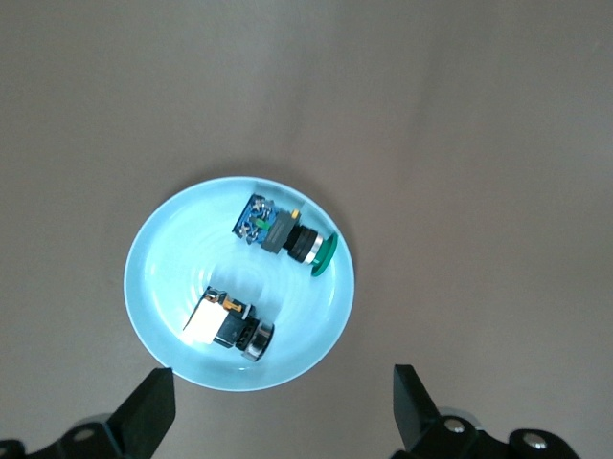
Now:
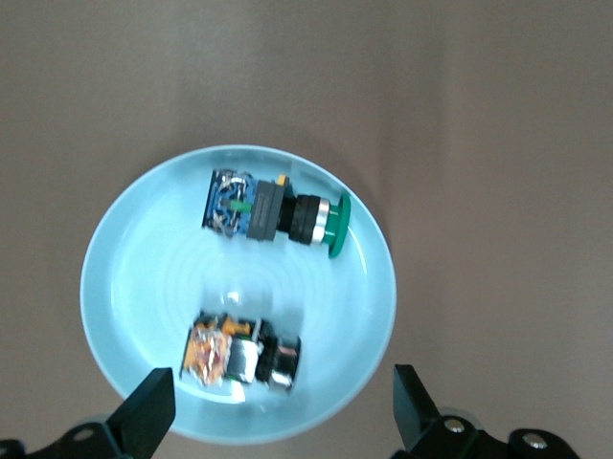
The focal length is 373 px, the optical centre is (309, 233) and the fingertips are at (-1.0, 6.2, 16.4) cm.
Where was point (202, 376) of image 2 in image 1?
[198, 334]
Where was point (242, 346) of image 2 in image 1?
[233, 320]
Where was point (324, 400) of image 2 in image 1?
[278, 372]
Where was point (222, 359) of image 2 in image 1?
[217, 325]
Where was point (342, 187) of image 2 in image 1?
[334, 230]
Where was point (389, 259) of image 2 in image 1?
[352, 287]
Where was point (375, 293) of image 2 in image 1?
[336, 307]
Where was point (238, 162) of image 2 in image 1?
[267, 191]
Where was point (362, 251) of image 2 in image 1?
[335, 277]
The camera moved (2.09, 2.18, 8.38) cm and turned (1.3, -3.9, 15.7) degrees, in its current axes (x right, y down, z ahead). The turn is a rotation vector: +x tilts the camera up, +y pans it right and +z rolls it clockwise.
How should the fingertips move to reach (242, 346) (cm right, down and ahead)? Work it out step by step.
Match in image 1: (233, 320)
Lens distortion: small
With the camera's turn undone = (233, 320) rotated by (-1.3, 3.9, -15.7) degrees = (286, 342)
Parallax in x = 286 - 242 = 44 px
Pixels from centre = 286 - 309 = -23 px
Depth = (focal length · move right - pixels from centre · move ahead) / parallax = (373 · 2.09 - (-23) · 8.38) / 44 = (779.57 - (-192.74)) / 44 = 972.31 / 44 = 22.1 cm
Right of the camera = (x - centre x) · depth / focal length = (242 - 309) · 22.1 / 373 = -4.0 cm
Down from the camera = (y - centre y) · depth / focal length = (346 - 233) · 22.1 / 373 = 6.7 cm
Offset = (right, down, depth) - fingertips = (-4.0, 6.7, 22.1) - (-1.0, 6.2, 16.4) = (-3.0, 0.5, 5.7) cm
Is that point where the fingertips would close? no
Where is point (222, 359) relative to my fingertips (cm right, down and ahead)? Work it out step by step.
Match in image 1: (217, 325)
Lens distortion: small
With the camera's turn undone = (217, 325) rotated by (-1.3, 3.9, -15.7) degrees = (272, 351)
Parallax in x = 272 - 222 = 50 px
Pixels from centre = 272 - 309 = -37 px
Depth = (focal length · move right - pixels from centre · move ahead) / parallax = (373 · 2.09 - (-37) · 8.38) / 50 = (779.57 - (-310.06)) / 50 = 1089.63 / 50 = 21.8 cm
Right of the camera = (x - centre x) · depth / focal length = (222 - 309) · 21.8 / 373 = -5.1 cm
Down from the camera = (y - centre y) · depth / focal length = (359 - 233) · 21.8 / 373 = 7.4 cm
Offset = (right, down, depth) - fingertips = (-5.1, 7.4, 21.8) - (-1.0, 6.2, 16.4) = (-4.1, 1.2, 5.4) cm
Is that point where the fingertips would close? no
